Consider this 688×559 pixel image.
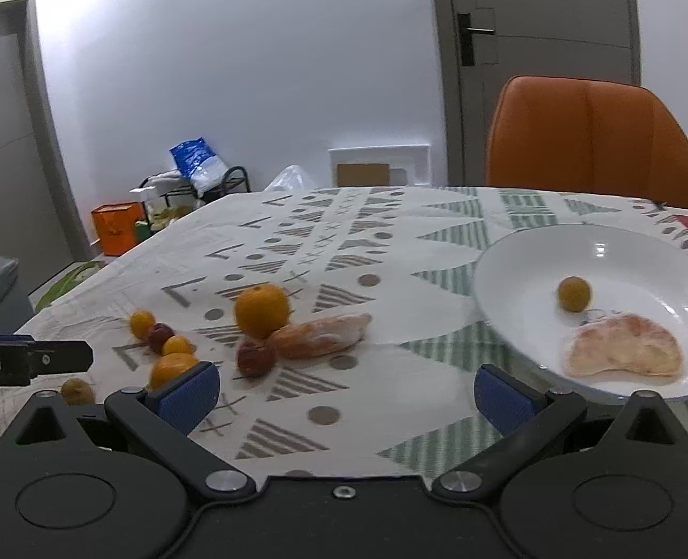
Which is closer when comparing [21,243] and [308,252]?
[308,252]

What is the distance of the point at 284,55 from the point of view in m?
1.614

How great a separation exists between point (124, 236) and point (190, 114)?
3.013 feet

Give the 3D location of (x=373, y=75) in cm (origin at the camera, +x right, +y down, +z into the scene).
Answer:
(12.7, -87.5, 155.7)

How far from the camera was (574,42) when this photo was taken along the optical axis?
47.61 inches

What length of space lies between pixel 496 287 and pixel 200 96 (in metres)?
2.019

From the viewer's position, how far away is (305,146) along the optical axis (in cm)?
181.2

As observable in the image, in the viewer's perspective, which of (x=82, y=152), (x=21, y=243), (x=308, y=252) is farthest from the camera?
(x=82, y=152)

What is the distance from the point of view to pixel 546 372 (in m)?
0.176

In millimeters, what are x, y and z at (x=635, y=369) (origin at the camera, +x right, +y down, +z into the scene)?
(177, 56, 191)

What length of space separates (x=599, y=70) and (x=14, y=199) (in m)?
3.263

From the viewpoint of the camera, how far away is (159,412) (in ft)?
0.303

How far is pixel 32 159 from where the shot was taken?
1.975 m

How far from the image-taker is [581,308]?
250mm

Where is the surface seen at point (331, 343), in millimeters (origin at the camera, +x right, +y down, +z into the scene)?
(-8, 42, 263)

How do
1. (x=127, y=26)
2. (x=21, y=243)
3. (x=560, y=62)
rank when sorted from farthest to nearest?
(x=21, y=243) → (x=127, y=26) → (x=560, y=62)

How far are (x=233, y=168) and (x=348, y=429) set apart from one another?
6.070 feet

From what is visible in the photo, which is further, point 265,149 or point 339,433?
point 265,149

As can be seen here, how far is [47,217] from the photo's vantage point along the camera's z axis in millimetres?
2171

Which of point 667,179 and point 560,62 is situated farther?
point 560,62

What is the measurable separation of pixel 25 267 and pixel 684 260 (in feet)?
9.772

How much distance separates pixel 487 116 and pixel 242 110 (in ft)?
3.788

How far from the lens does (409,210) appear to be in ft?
1.514
